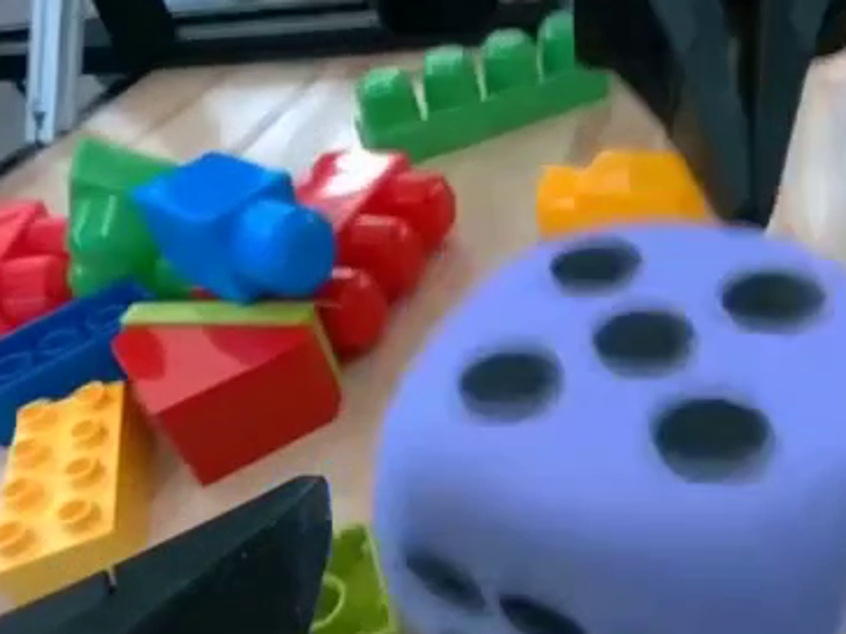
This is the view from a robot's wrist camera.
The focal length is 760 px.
Input: Shifting my gaze from the purple die seen at (642, 428) to the yellow brick seen at (75, 488) in this shot, do my eyes move right or left?
Output: left
Input: If a tool must reach the yellow brick seen at (75, 488) from the side facing the purple die seen at (642, 428), is that right or left, from the camera's view?
Output: right
Input: Compared with the yellow brick seen at (75, 488), does the green brick seen at (540, 82) need the focus ring turned more toward infinity?
Output: yes
Input: A rangefinder aimed at the green brick seen at (540, 82) accidentally measured the purple die seen at (642, 428) instead. Is the resulting reading for the green brick seen at (540, 82) too high or too low?
Output: too low
